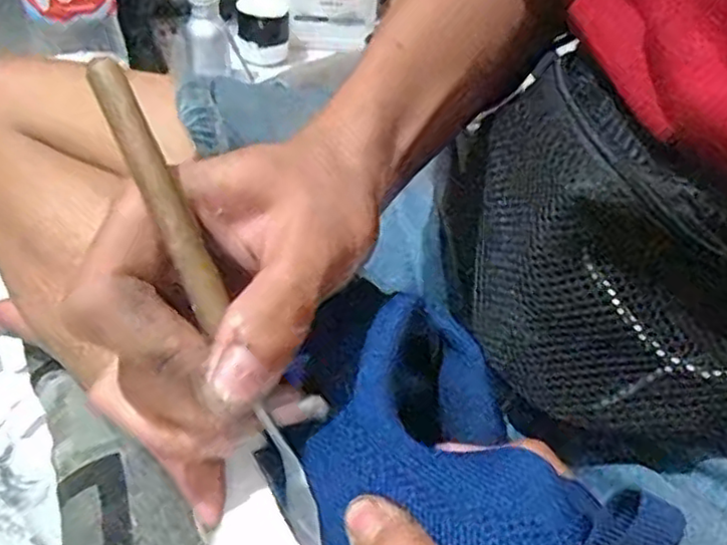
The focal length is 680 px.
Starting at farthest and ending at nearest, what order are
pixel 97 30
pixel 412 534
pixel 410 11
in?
pixel 97 30, pixel 410 11, pixel 412 534

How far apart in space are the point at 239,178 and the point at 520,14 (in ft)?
0.662

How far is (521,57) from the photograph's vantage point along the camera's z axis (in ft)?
1.105

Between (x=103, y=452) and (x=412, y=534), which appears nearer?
(x=412, y=534)

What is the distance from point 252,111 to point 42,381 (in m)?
0.224

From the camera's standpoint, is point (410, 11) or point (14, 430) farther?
point (14, 430)

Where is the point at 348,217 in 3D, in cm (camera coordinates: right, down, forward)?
(-0.5, -1.7, 21.7)

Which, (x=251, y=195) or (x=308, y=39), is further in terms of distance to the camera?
(x=308, y=39)

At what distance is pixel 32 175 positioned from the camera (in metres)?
0.414

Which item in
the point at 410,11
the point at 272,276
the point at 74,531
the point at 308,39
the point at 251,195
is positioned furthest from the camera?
the point at 308,39

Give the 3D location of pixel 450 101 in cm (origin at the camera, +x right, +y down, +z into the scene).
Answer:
(3.8, -7.5, 30.5)

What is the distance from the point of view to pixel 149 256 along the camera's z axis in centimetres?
18.4

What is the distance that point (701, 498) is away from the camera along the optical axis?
0.905 ft

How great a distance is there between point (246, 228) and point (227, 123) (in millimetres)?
240

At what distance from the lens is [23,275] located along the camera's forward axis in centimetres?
40.4

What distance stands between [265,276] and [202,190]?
0.124 feet

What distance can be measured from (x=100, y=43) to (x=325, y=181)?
0.543m

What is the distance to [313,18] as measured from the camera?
34.97 inches

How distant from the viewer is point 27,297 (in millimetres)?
405

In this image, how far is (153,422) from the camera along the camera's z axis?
19.8cm

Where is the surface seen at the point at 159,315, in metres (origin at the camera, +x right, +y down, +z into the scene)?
(-0.053, 0.011, 0.178)

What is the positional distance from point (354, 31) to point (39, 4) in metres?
0.415

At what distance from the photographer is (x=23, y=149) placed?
1.398 feet
